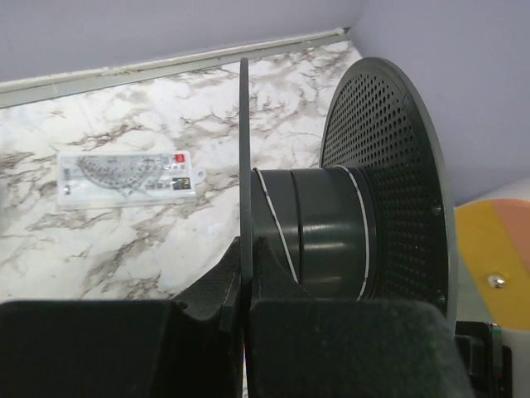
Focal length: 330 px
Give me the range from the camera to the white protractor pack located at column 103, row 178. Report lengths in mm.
437
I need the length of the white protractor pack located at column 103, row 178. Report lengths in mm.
183
